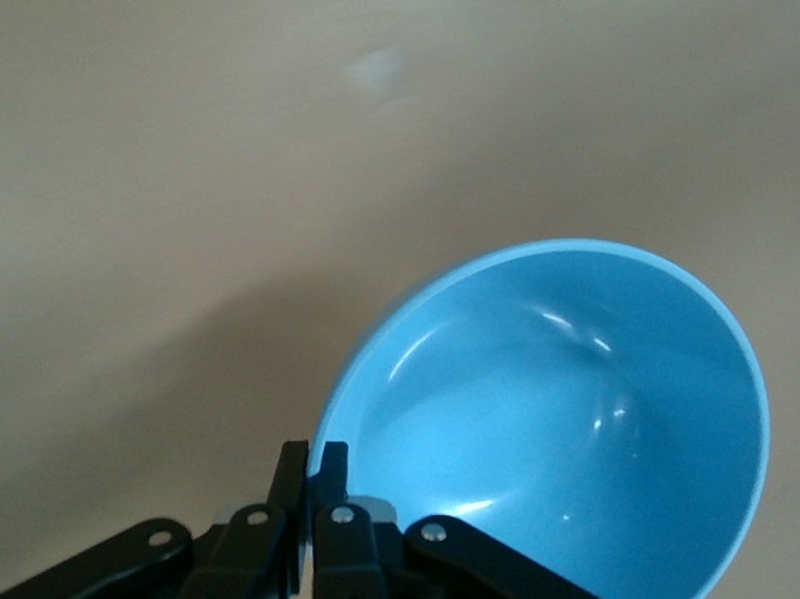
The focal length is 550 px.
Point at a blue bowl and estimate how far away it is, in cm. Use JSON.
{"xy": [561, 395], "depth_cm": 17.3}
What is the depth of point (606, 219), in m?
0.346
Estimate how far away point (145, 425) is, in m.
0.280
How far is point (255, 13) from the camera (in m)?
0.265
